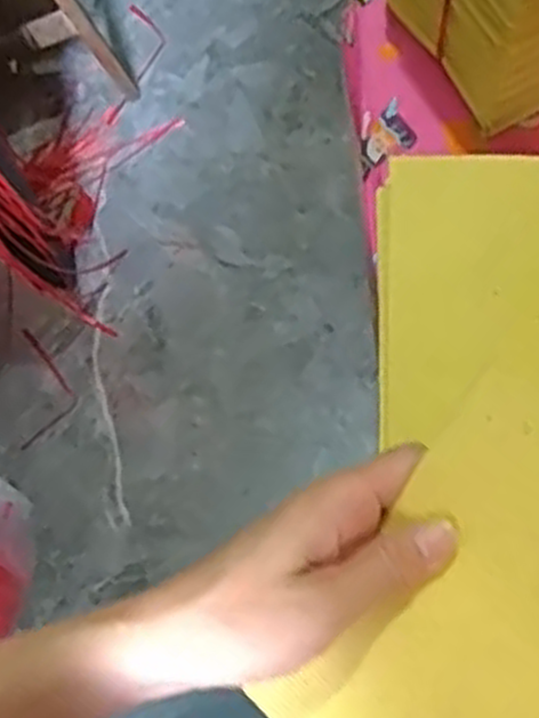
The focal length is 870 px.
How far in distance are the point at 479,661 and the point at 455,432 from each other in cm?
8.4

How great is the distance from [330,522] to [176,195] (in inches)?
47.20

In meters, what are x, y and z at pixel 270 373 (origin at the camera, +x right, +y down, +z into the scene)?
(0.005, 0.028, 1.326)

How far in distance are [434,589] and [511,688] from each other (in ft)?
0.15

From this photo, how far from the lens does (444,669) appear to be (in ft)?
0.99

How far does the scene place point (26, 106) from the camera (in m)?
1.53

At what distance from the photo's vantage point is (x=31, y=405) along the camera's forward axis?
4.380 ft

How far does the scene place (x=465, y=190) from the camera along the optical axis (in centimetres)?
46.1

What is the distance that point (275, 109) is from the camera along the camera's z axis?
1.49 metres

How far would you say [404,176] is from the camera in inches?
18.78

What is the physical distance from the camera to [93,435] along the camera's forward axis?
1297 millimetres

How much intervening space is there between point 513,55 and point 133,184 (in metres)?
1.06

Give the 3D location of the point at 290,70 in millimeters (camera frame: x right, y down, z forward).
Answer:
(43, -465, 1524)

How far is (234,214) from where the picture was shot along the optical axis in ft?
4.70

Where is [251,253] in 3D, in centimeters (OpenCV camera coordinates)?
(-2.1, -15.5, 140.2)

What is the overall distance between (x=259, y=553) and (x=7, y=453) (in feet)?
3.56

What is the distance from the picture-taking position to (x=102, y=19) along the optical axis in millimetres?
1609
